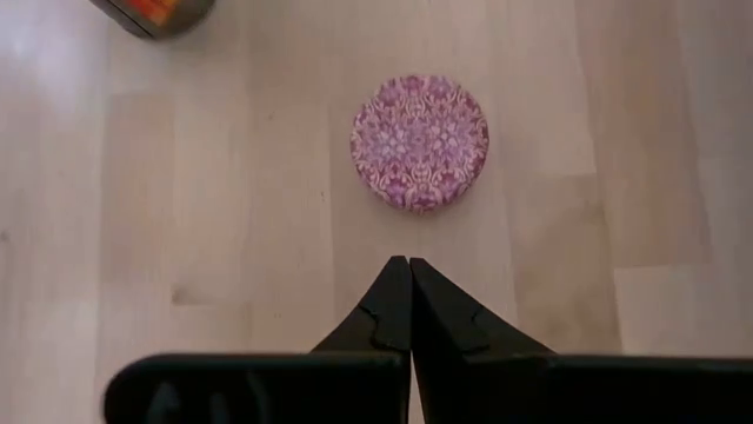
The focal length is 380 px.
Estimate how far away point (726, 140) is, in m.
0.188
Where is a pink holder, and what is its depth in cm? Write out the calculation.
Position in the image: (420, 141)
Edge pixels: (373, 191), (467, 92)
Apparent span = √((467 - 373)² + (191 - 92)²) = 137 px
True span ≈ 6.1 cm
Distance from the camera = focal length × true span / apparent span = 380 × 6.1 / 137 = 16.9 cm
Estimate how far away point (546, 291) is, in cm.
19.0
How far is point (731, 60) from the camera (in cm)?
19.2
